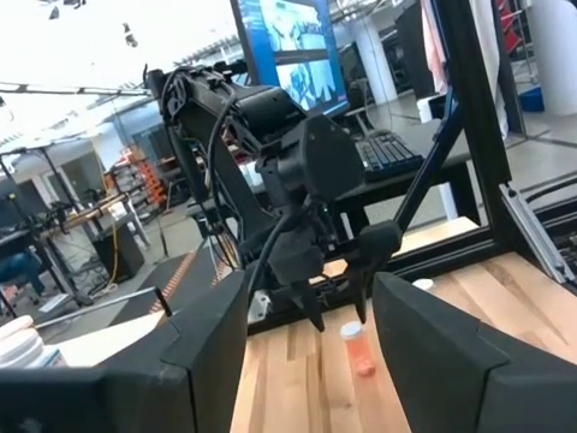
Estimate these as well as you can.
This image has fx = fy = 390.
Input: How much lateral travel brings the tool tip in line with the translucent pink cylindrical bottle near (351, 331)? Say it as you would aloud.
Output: Eight centimetres right
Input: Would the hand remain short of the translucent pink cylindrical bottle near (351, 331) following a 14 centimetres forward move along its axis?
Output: Yes
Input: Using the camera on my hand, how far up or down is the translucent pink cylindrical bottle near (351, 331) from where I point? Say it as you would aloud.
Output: Twenty-two centimetres down
